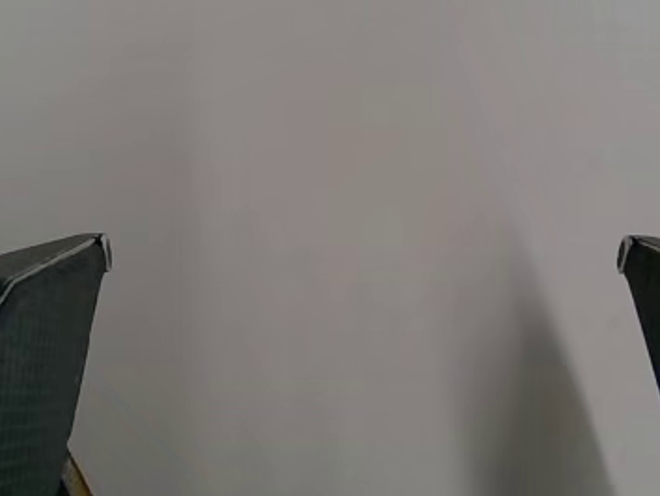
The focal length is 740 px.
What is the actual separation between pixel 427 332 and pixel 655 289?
38 millimetres

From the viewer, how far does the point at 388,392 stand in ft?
0.372

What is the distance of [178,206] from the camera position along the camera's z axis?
0.421 ft

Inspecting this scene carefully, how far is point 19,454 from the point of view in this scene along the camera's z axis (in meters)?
0.070

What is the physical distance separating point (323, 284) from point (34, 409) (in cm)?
5.7

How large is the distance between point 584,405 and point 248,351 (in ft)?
0.171

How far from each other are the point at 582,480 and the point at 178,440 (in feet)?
0.193

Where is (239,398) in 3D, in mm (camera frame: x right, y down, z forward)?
(-14, 22, 111)

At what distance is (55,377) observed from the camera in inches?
3.11

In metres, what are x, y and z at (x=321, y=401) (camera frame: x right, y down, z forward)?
(-0.001, 0.023, 0.112)

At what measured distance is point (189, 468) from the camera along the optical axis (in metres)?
0.105

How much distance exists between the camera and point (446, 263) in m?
0.125

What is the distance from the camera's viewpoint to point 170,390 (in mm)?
110

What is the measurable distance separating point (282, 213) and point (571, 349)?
53 millimetres

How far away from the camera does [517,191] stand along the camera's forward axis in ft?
0.434

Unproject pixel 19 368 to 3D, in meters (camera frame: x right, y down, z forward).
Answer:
(-0.030, 0.012, 0.071)

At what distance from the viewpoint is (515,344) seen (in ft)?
0.387
